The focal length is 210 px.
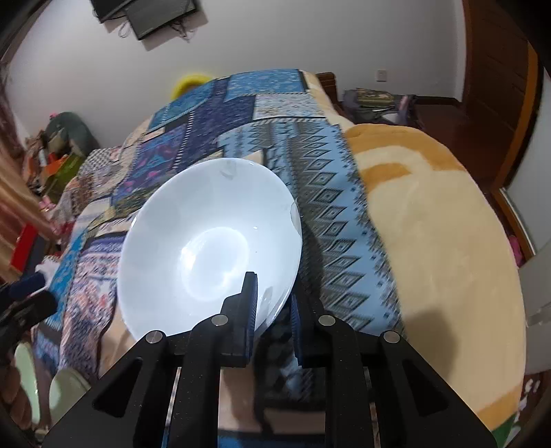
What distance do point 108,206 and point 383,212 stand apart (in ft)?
1.943

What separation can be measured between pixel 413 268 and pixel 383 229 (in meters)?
0.036

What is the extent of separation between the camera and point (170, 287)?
166mm

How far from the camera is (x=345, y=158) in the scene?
0.173 meters

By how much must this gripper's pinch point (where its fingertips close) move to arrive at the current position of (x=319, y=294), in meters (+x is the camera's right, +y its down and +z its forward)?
(0.033, 0.009, 0.011)

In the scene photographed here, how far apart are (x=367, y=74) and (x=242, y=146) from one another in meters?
1.421

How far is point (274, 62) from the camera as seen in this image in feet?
3.352

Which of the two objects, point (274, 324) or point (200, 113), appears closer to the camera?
point (274, 324)

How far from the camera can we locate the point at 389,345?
0.197ft

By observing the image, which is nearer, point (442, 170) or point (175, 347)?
point (175, 347)

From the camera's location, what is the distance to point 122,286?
0.136m

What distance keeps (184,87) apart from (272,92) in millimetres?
1013

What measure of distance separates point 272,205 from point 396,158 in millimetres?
114

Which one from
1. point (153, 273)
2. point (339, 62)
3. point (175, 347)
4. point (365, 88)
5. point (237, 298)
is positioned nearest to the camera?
point (175, 347)

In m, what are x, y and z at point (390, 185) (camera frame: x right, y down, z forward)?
(0.093, -0.034, 0.143)

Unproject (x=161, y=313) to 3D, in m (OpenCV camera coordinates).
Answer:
(-0.085, 0.066, 0.143)

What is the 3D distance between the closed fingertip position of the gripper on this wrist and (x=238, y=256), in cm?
5.1

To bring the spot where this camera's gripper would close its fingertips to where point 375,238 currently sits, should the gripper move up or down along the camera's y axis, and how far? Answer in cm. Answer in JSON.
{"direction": "up", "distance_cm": 3.0}

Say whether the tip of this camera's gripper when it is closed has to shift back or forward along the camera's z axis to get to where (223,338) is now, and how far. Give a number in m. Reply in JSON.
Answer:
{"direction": "back", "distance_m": 0.057}

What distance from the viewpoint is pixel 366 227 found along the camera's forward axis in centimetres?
14.3

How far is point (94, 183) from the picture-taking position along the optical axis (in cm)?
69.1

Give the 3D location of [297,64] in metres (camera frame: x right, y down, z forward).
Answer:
(0.178, -1.036, 1.044)

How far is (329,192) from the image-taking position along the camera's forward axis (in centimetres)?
17.0

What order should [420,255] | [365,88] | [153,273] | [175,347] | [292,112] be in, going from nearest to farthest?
[175,347] < [420,255] < [153,273] < [292,112] < [365,88]

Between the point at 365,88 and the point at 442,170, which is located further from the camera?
the point at 365,88

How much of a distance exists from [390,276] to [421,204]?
2.37 inches

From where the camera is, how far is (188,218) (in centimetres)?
18.9
